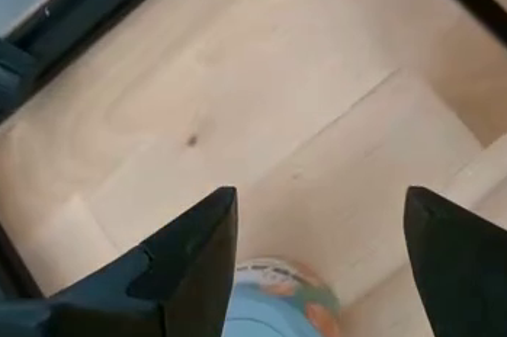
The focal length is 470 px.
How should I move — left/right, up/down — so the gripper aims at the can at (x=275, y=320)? Left: 0.4 inches; down: 1.6 inches.
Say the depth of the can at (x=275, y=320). Approximately 5.1 inches.
